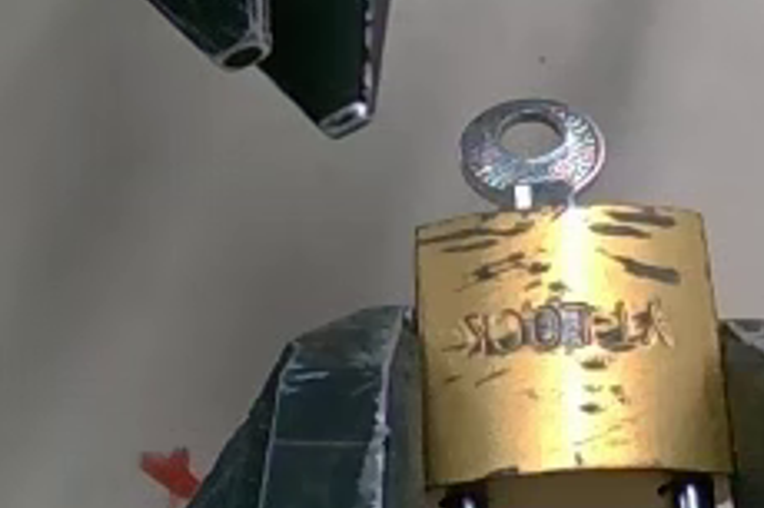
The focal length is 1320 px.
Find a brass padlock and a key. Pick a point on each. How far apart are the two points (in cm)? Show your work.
Brass padlock: at (569, 376), depth ≈ 9.8 cm
Key: at (529, 147), depth ≈ 11.6 cm
Difference across the image ≈ 1.9 cm
Depth difference = 11.6 − 9.8 = 1.8 cm
Straight-line distance = √(difference across the image² + depth difference²) = √(1.9² + 1.8²) = 2.6 cm
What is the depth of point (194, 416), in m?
0.19
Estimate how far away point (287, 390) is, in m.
0.09
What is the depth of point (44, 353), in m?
0.19
